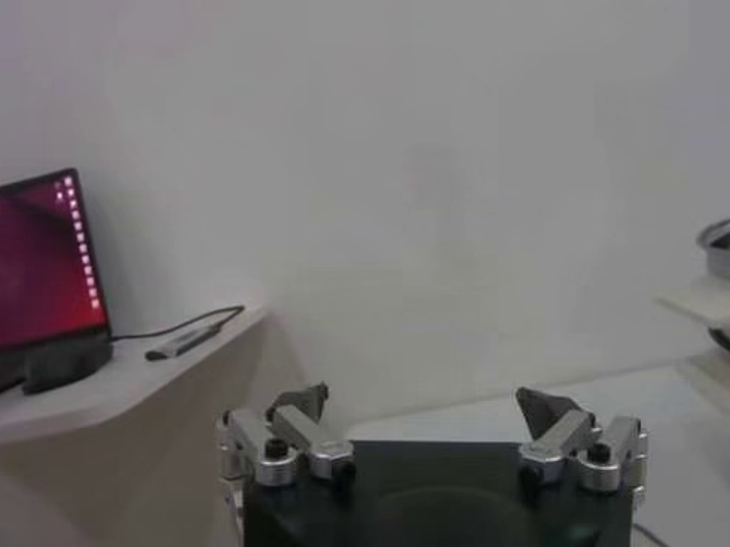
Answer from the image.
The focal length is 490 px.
Tell me: the spot at 596,256 or the laptop, which is nearer the camera?
The spot at 596,256
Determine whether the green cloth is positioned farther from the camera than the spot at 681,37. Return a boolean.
Not in view
